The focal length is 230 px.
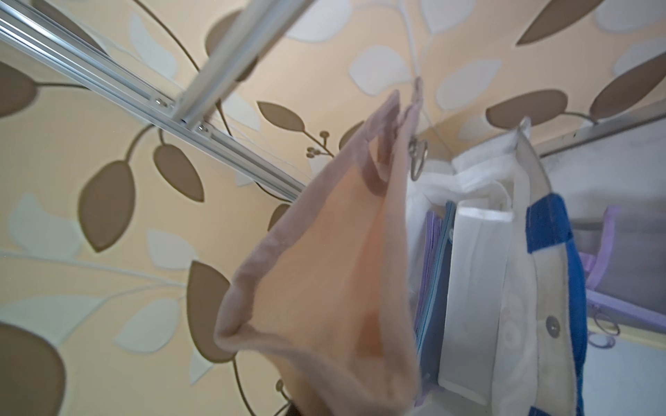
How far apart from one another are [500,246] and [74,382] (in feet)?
1.471

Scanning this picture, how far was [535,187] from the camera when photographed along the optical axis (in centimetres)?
19.7

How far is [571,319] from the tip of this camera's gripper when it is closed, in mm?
178

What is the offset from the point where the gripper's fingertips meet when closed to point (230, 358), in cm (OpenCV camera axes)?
(-15.6, 16.6, 26.0)

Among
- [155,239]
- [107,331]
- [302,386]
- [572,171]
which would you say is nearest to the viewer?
[302,386]

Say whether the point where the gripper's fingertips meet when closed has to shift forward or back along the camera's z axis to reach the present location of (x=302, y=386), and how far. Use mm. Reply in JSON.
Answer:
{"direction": "back", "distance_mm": 31}

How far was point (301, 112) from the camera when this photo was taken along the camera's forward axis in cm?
36.9

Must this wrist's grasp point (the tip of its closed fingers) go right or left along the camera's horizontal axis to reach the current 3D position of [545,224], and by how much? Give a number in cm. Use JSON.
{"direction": "right", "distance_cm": 16.8}

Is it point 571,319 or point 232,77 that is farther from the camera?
point 232,77

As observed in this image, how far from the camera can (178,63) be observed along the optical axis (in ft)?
1.019

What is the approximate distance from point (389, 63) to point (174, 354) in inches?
17.75

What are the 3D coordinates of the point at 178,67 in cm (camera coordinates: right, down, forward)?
(-20.8, -17.8, 31.5)

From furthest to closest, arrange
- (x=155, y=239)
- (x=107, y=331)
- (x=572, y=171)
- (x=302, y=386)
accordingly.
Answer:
(x=572, y=171)
(x=155, y=239)
(x=107, y=331)
(x=302, y=386)

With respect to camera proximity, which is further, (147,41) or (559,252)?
(147,41)

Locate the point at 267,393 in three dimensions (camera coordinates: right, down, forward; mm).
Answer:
(-107, 288, 385)

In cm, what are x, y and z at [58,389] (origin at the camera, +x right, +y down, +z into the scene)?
(-26.8, 16.7, 22.7)

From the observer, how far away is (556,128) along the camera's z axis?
14.83 inches

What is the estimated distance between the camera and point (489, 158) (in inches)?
9.16

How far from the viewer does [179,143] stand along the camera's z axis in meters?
0.383

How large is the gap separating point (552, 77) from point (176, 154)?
0.552 m

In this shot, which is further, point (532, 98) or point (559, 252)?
point (532, 98)

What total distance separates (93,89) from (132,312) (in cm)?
28.1

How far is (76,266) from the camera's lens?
0.850ft

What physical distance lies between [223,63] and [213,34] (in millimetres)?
37

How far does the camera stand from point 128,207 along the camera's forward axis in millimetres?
308

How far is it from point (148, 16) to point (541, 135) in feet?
1.913

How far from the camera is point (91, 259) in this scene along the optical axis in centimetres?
26.9
